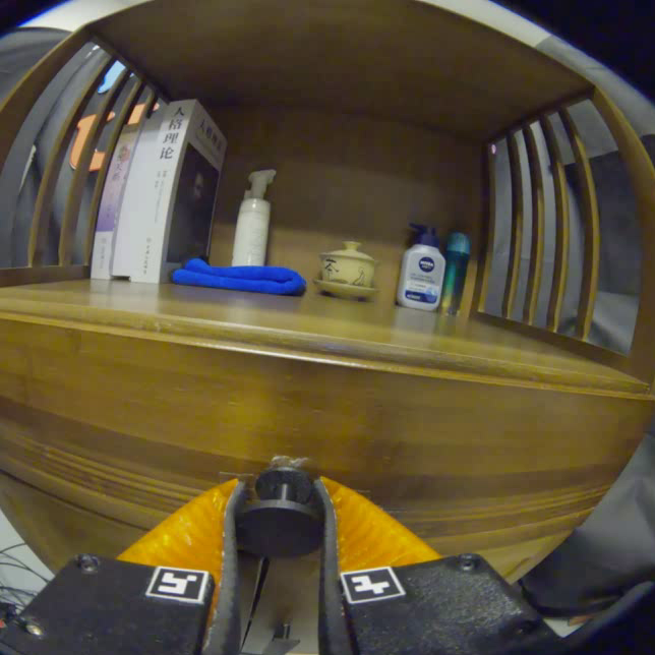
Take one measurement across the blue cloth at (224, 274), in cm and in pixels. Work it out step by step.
Physical span: about 13.9 cm
Edges: (175, 270), (305, 283)
Span in pixels = sqrt((305 - 175)^2 + (283 - 270)^2) = 131 px
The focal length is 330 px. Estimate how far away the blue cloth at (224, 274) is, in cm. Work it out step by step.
Depth = focal length * physical span / span in pixels = 330 * 13.9 / 131 = 35.0 cm
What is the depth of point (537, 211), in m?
0.262
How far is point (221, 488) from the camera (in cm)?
12.9
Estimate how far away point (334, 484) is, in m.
0.130
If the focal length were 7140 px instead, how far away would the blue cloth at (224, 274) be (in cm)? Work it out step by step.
Depth = focal length * physical span / span in pixels = 7140 * 13.9 / 131 = 757.6 cm
